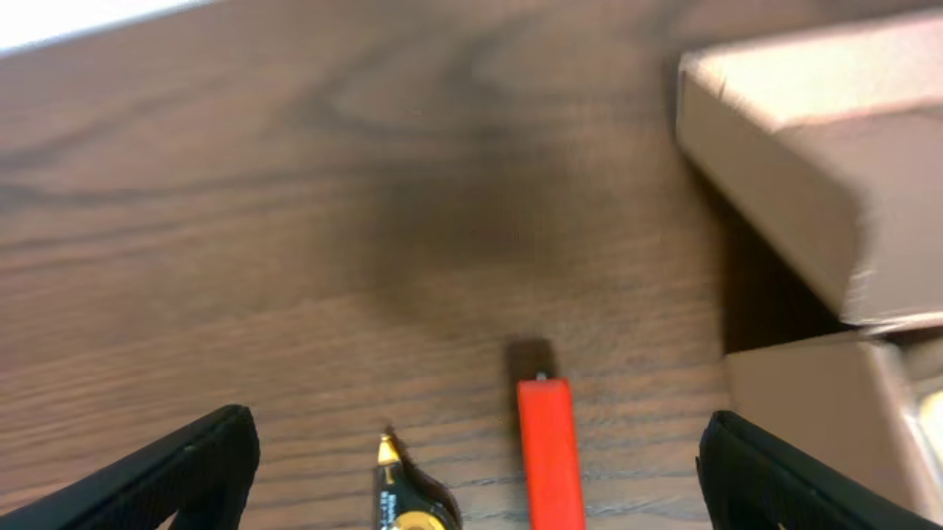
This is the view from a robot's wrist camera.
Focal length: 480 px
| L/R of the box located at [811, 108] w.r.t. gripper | Right. |
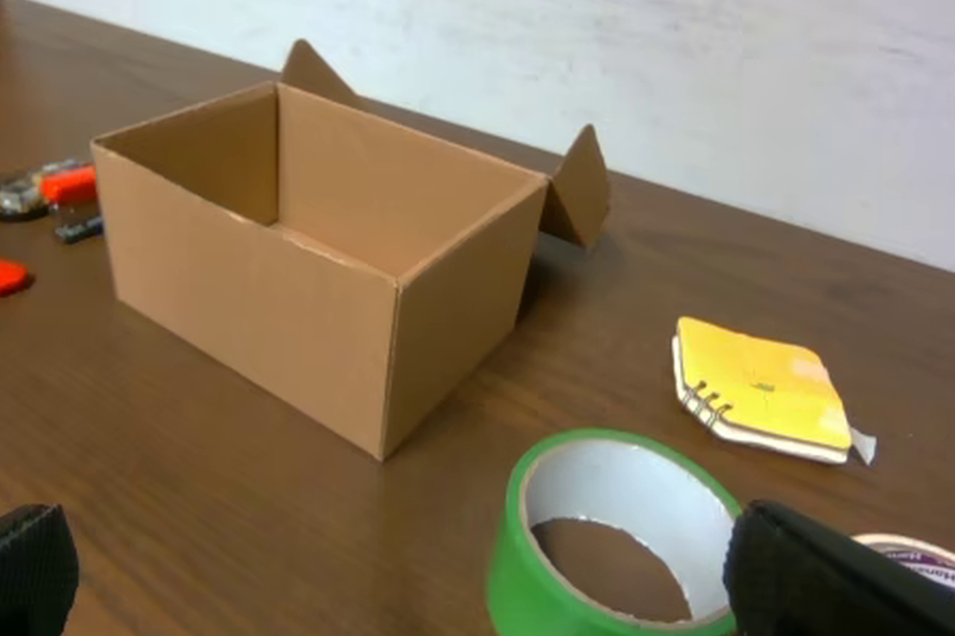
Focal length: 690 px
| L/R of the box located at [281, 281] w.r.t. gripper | Left. |
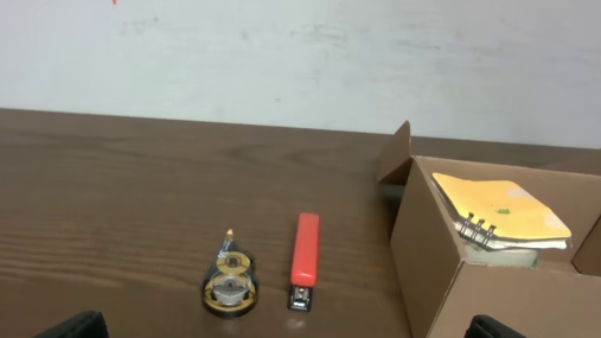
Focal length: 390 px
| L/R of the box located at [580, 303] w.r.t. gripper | Right. |
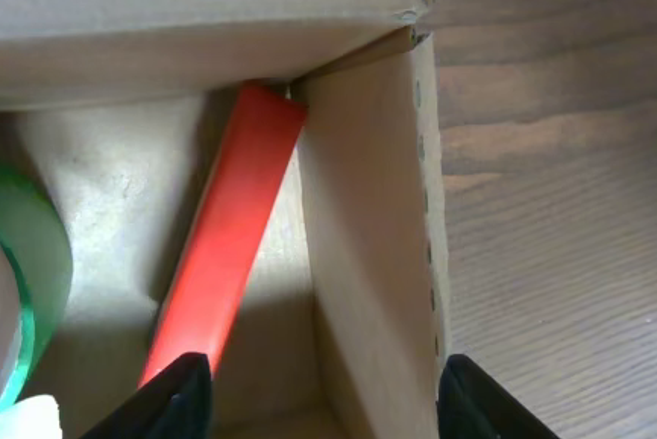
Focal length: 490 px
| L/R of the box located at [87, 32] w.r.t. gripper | Left. |
